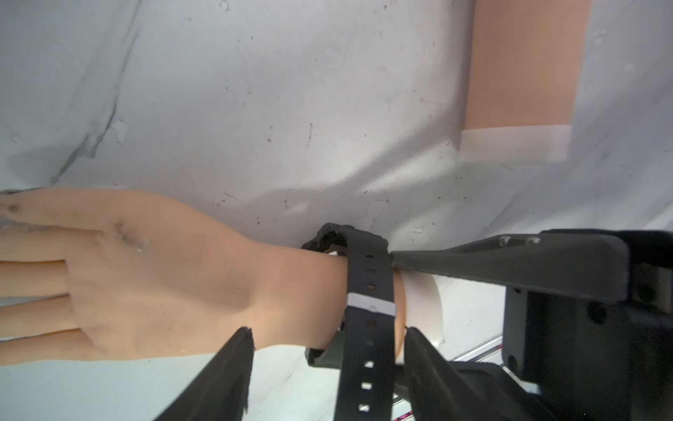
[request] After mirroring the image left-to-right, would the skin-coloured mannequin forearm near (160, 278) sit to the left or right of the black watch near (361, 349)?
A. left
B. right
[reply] B.
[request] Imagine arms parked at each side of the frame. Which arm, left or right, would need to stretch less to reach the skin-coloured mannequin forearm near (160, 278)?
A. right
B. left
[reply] B.
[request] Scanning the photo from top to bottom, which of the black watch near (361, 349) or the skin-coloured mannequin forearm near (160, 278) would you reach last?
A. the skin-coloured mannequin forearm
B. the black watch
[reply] B.
